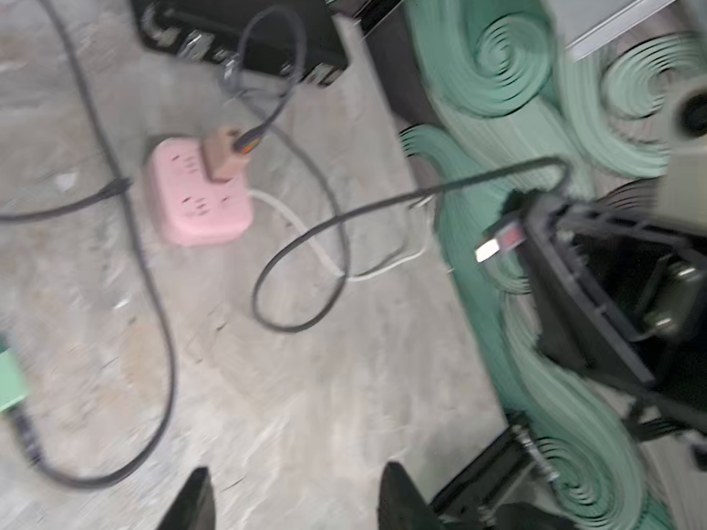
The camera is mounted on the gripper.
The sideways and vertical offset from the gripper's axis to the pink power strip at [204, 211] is 8.9 cm to the left and 8.5 cm down.
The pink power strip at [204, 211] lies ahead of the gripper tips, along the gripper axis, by 32.1 cm.
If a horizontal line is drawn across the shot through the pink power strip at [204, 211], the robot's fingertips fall below it.
